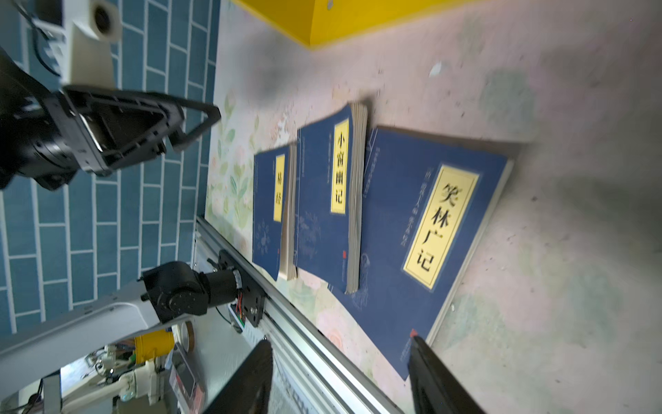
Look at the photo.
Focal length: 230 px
If the yellow title label at pixel (x=456, y=181) were shoved sideways into the navy book at pixel (x=270, y=196), which side of the yellow title label at pixel (x=456, y=181) would take the hit, right or left, as the camera sees it?
left
After a horizontal mirror of the image, is the yellow title label at pixel (x=456, y=181) found to the left or right of the navy book at pixel (x=270, y=196)?
left
